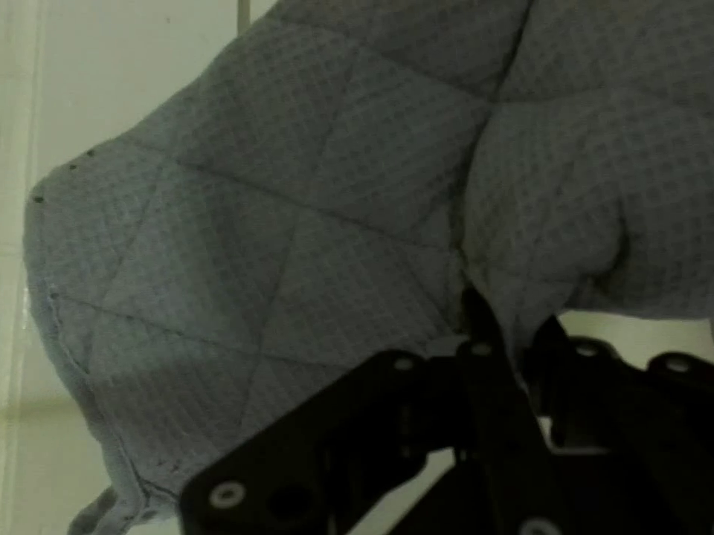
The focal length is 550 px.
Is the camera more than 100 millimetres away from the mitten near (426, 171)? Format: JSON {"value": true}
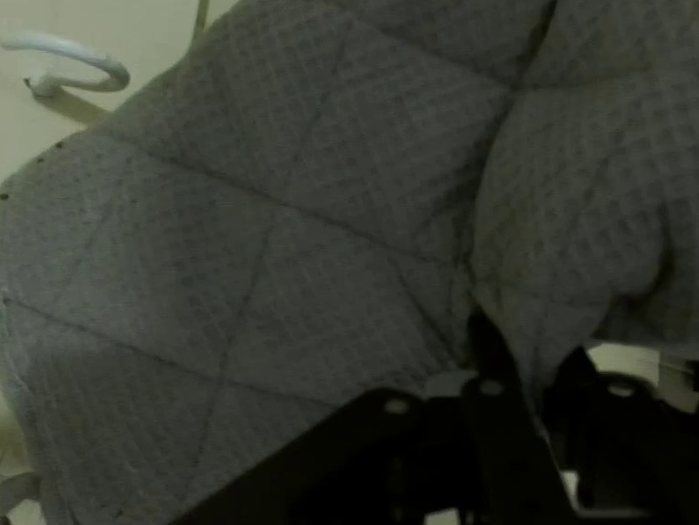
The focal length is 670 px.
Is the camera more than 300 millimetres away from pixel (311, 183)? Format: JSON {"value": false}
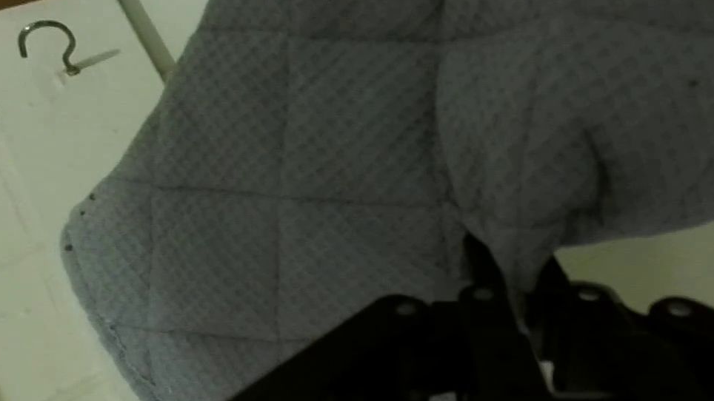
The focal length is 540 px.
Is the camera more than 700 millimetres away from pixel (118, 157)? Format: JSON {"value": false}
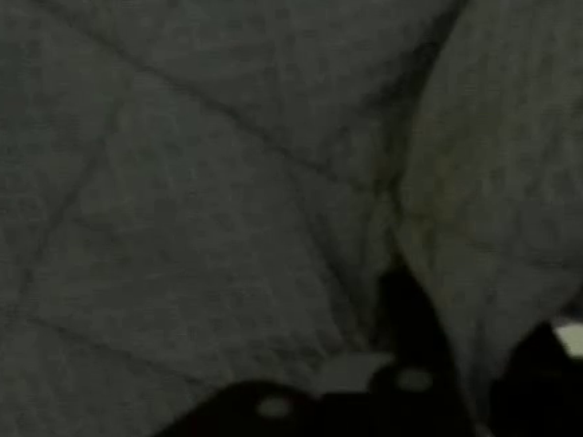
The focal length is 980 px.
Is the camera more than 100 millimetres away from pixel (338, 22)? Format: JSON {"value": true}
